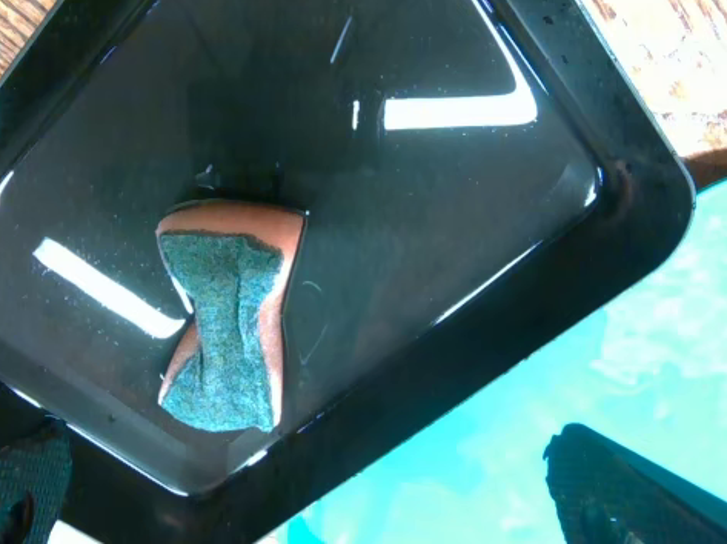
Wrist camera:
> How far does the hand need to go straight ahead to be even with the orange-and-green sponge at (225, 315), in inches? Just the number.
3.4
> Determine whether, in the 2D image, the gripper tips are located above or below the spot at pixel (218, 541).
above
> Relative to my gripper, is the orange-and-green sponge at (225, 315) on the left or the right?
left
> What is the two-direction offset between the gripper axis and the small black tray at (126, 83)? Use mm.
left 65 / up 54
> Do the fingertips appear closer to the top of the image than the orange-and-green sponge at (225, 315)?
no
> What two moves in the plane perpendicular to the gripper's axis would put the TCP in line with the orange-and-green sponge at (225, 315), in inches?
left 1.2 / down 1.0
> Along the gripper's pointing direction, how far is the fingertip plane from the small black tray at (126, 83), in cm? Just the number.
11.7
